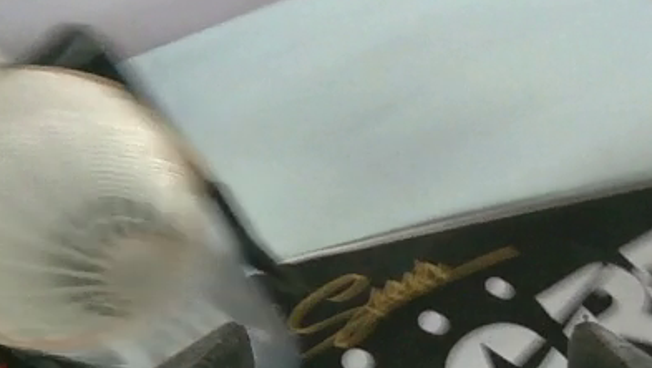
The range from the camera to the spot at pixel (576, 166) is 650 millimetres.
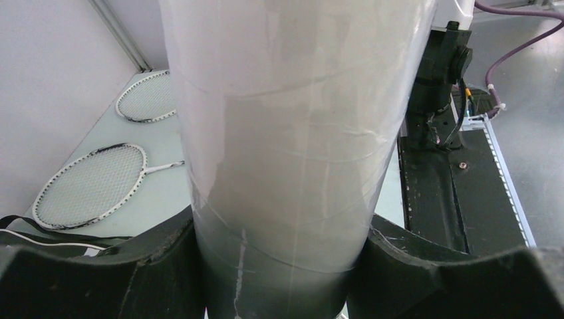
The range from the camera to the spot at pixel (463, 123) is 441 millimetres.
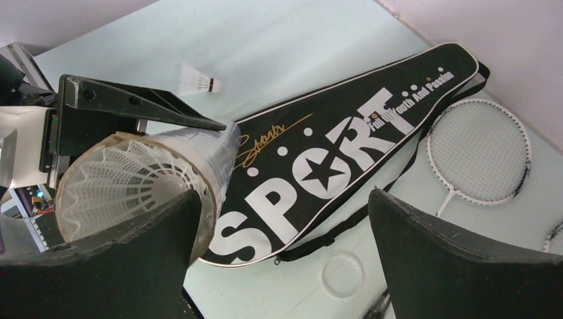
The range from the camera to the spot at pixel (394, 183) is 513 millimetres.
